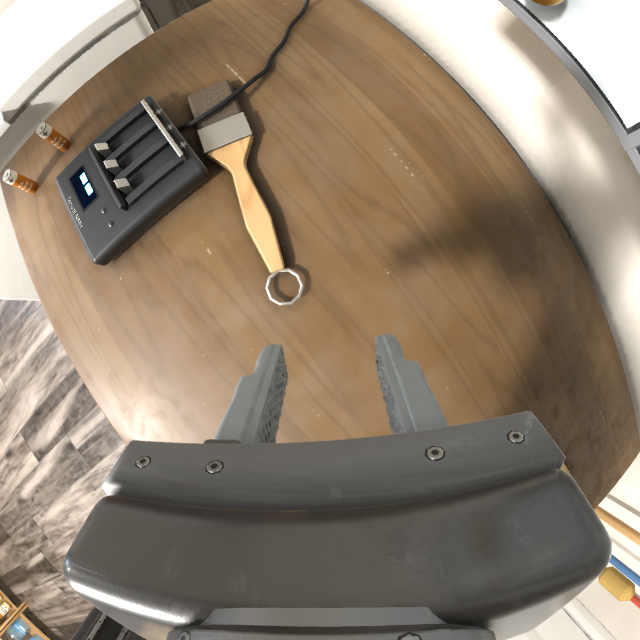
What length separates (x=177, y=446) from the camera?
75mm

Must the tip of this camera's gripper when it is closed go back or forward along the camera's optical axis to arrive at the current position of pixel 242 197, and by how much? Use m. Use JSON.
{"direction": "forward", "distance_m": 0.087}

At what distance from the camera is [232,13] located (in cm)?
25.4

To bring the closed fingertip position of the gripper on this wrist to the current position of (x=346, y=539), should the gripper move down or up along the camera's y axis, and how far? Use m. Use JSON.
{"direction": "down", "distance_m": 0.019}

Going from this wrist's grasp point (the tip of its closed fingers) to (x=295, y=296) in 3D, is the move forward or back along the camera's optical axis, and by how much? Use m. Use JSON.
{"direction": "forward", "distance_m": 0.102}

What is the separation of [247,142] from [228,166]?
0.028 metres

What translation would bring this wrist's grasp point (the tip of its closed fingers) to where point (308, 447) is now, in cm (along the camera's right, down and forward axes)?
(-0.8, 1.1, -9.0)

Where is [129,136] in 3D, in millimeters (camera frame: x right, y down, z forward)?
(-175, -168, 230)

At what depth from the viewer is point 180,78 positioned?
25.4 cm

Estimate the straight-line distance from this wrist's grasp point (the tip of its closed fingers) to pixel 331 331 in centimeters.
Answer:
10.4

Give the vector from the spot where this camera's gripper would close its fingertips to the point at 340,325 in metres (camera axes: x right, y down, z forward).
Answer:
(0.012, -0.014, 0.104)

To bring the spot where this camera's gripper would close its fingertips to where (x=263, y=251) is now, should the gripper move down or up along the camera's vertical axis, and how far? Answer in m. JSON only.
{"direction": "up", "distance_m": 0.073}

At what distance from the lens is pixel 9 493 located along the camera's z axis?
110.6cm

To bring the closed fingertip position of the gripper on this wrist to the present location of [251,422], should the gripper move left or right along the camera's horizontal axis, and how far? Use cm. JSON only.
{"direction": "left", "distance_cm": 2.8}

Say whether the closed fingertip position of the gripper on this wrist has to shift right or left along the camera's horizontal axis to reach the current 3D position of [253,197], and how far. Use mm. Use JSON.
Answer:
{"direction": "left", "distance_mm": 60}

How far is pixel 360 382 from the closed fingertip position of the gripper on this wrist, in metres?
0.115

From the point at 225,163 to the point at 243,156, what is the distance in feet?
0.054

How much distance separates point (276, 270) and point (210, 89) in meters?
0.194

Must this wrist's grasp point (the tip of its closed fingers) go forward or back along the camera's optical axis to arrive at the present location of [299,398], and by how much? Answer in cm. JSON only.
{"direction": "forward", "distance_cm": 10.4}

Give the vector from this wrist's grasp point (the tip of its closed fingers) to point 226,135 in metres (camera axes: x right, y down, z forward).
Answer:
(-0.087, -0.180, 0.083)
